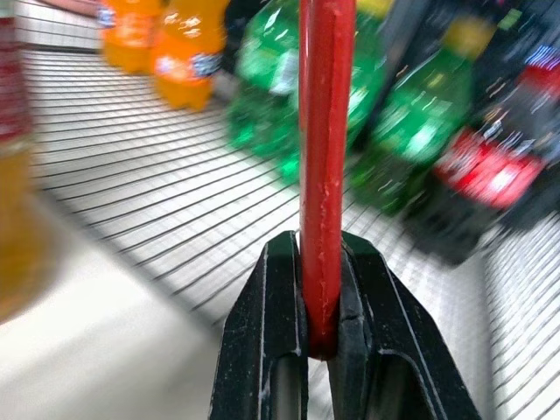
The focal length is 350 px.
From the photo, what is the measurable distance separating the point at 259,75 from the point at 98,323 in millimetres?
213

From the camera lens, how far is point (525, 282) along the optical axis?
290 millimetres

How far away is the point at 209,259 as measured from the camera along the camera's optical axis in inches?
7.77

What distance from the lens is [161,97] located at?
351 millimetres

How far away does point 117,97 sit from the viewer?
330 millimetres

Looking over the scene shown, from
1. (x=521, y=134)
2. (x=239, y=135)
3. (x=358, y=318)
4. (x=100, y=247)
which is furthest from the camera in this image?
(x=239, y=135)

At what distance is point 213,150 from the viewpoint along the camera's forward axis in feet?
1.009

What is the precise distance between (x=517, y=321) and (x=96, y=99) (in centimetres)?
38.6

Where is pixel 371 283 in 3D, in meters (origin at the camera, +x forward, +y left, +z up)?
(0.070, -0.019, -0.015)

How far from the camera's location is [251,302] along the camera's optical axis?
2.67 inches

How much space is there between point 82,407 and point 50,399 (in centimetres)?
1.1

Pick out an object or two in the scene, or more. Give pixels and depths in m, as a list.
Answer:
- red bottle opener (325, 131): 0.058 m

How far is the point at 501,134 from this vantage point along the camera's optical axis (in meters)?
0.227

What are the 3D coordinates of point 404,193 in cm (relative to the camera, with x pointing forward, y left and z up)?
(29.3, -10.9, 1.3)

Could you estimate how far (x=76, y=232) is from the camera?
0.183 metres

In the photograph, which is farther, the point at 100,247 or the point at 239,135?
the point at 239,135

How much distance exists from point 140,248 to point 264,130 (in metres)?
0.162

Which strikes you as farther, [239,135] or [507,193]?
[239,135]
